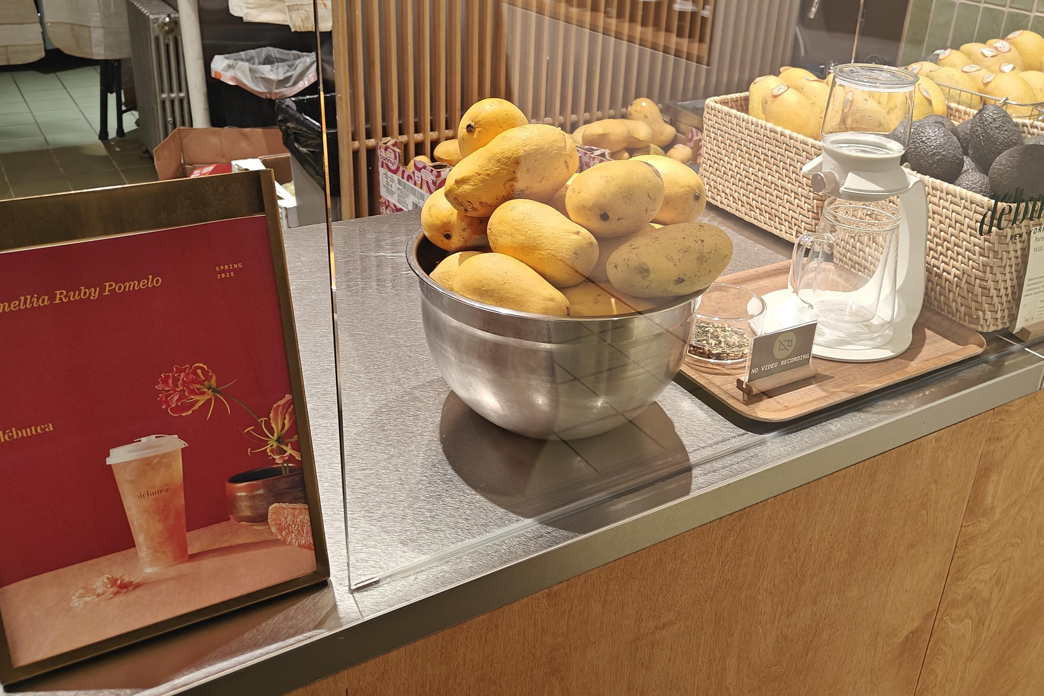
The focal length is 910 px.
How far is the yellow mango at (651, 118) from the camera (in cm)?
79.6
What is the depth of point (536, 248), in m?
0.69
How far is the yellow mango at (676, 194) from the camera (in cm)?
75.2
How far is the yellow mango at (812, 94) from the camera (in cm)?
105.9
